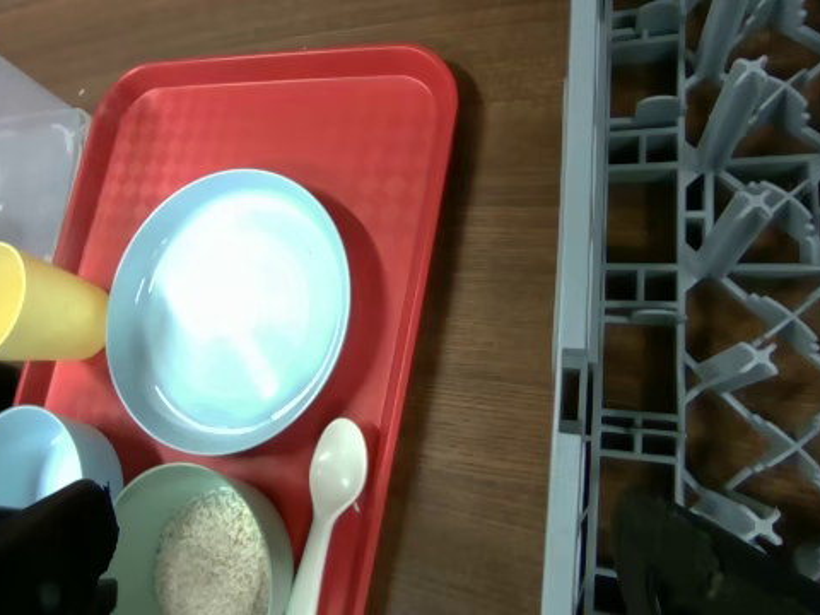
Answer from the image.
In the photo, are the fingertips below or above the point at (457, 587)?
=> Above.
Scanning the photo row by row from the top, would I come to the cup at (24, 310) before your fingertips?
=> Yes.
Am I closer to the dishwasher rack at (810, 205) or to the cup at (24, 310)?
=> The dishwasher rack.
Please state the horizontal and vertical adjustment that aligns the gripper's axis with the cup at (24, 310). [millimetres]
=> Left by 203 mm; down by 69 mm.
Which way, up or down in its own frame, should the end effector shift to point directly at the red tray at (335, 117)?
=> Up.
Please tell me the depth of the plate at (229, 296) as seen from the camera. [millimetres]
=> 371 mm.
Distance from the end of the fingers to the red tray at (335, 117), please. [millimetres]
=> 321 mm.
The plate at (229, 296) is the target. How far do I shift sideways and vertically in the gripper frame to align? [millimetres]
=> Left by 88 mm; down by 77 mm.
